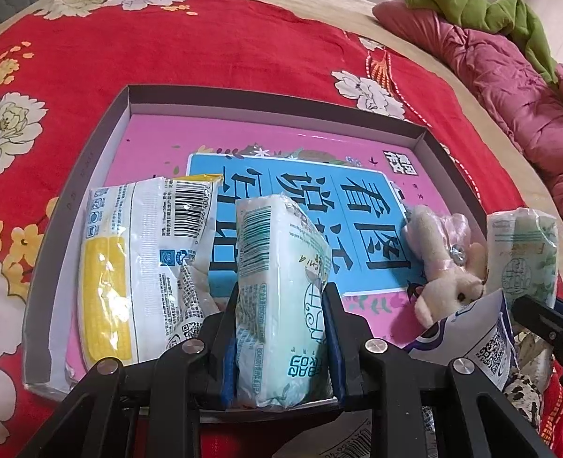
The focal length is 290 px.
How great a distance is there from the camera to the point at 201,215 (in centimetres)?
14.2

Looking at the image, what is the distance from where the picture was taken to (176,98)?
0.21 metres

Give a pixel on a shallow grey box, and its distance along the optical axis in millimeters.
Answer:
(105,139), 170 millimeters

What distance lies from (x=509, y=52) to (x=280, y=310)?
1.04 metres

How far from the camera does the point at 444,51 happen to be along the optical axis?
0.69 meters

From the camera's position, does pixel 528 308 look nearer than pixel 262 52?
Yes

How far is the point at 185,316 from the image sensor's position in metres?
0.11

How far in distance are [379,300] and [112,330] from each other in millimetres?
147

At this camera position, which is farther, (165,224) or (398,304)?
(398,304)

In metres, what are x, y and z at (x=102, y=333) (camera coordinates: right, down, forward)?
(-0.075, 0.045, 0.100)

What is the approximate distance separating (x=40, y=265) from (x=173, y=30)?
34.1 centimetres

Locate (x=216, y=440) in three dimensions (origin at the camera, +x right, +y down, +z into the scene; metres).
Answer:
(-0.029, 0.093, 0.101)

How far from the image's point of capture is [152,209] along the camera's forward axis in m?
0.14

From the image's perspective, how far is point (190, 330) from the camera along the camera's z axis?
0.11 metres

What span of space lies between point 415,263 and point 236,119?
7.31 inches

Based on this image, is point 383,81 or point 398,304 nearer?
point 398,304

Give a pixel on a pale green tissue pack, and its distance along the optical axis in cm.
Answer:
(279, 298), 8.7 cm

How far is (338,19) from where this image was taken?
2.008 feet

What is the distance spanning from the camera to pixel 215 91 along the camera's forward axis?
0.22 meters
